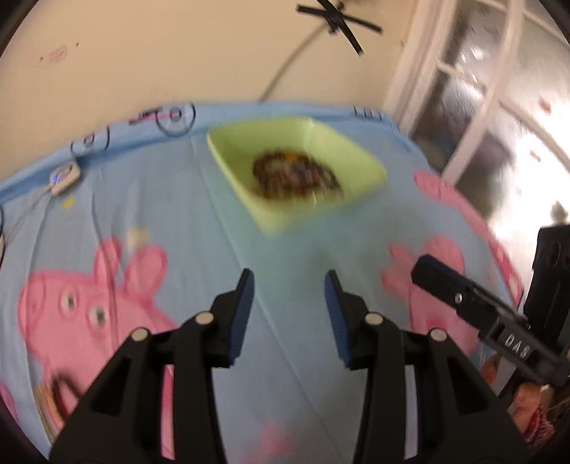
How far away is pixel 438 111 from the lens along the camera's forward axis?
1.401ft

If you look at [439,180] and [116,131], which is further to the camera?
[439,180]

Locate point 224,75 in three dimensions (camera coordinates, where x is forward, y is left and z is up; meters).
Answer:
(0.305, 0.106, 0.269)

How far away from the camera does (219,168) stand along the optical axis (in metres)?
0.277

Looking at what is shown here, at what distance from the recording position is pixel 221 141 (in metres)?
0.255

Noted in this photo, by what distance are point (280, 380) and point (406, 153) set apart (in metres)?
0.479

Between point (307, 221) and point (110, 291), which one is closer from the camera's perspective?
point (110, 291)

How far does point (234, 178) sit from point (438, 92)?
597 mm

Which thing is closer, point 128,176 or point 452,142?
point 128,176

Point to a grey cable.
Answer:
(282, 70)

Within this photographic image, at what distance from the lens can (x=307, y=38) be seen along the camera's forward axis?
30.3 centimetres

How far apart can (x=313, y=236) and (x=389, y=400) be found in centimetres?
19.1

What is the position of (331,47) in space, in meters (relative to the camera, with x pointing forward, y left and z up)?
(0.334, -0.096, 0.378)

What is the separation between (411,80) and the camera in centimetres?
42.6

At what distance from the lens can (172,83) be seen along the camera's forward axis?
0.890 feet

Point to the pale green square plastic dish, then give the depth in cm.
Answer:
(321,137), 30.0 cm

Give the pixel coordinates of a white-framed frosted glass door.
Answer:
[483,86]

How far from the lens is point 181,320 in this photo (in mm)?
151

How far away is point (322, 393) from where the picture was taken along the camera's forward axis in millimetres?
133

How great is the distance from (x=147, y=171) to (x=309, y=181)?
216 millimetres
